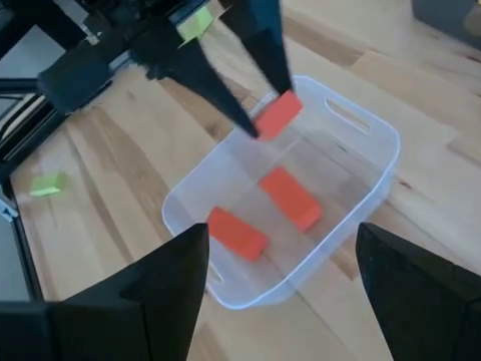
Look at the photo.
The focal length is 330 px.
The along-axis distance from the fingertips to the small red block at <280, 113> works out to 10.7 centimetres.
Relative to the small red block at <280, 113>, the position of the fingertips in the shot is lower.
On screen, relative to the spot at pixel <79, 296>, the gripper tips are higher.
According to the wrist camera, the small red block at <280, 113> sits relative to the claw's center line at 2.6 centimetres up.
